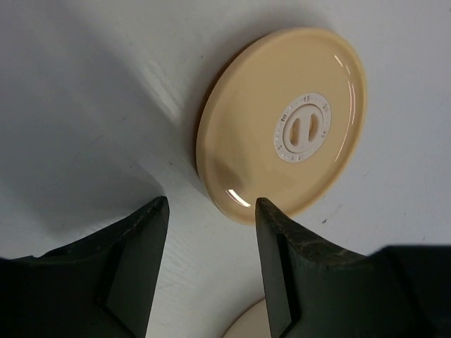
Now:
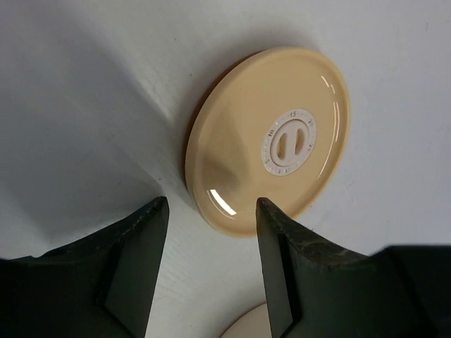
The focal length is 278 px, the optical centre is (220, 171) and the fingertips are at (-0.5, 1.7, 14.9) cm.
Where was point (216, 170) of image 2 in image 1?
[227, 157]
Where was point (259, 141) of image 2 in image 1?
[271, 127]
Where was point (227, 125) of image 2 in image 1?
[238, 110]
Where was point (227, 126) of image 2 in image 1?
[238, 111]
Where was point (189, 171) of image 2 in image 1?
[201, 157]
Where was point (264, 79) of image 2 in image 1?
[276, 60]
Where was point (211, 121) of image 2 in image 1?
[222, 105]
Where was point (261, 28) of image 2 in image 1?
[273, 7]
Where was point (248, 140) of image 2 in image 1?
[260, 125]
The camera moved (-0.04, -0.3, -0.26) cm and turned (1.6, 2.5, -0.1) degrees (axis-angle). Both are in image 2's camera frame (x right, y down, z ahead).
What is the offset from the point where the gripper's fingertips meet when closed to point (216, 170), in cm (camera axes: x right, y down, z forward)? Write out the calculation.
In image 1: (227, 157)
Lens distortion: small
Corrected for the turn = (227, 157) rotated by (-1.6, -2.5, 0.1) degrees = (215, 165)
Shift in y = 165 - 170 = -5 px, too small to triangulate
Estimated depth ≈ 14.6 cm
Right of the camera = (x - centre x) × depth / focal length = (216 - 220) × 14.6 / 278 = -0.2 cm
Down from the camera = (y - centre y) × depth / focal length = (170 - 171) × 14.6 / 278 = -0.1 cm
From the fingertips = (right, down, depth) - fingertips = (-0.2, -0.1, 14.6) - (-0.5, 1.7, 14.9) = (0.3, -1.8, -0.3) cm
Between the fingers? maybe
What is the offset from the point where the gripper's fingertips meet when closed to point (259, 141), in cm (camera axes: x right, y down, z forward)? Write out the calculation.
In image 1: (271, 127)
Lens distortion: small
Corrected for the turn = (271, 127) rotated by (-1.6, -2.5, 0.1) degrees = (258, 135)
Shift in y = 135 - 141 = -6 px, too small to triangulate
Estimated depth ≈ 15.5 cm
Right of the camera = (x - centre x) × depth / focal length = (259 - 220) × 15.5 / 278 = 2.2 cm
Down from the camera = (y - centre y) × depth / focal length = (141 - 171) × 15.5 / 278 = -1.7 cm
From the fingertips = (right, down, depth) - fingertips = (2.2, -1.7, 15.5) - (-0.5, 1.7, 14.9) = (2.7, -3.4, 0.6) cm
Between the fingers? no
